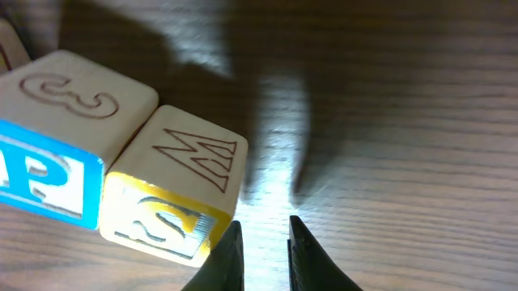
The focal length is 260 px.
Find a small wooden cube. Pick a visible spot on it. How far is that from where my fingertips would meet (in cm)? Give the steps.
Where the fingertips would meet: at (255, 240), depth ≈ 9.5 cm
Small wooden cube: at (175, 176), depth ≈ 7.0 cm
Ahead = object depth - fingertip depth = 7.0 - 9.5 = -2.5 cm
Right of the fingertips ≈ -2.1 cm
Down from the fingertips ≈ -2.6 cm
Distance = √(ahead² + right² + down²) = √((-2.5)² + (-2.1)² + (-2.6)²) = 4.2 cm
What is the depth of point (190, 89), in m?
0.076
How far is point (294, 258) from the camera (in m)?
0.073
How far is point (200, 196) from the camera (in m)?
0.069
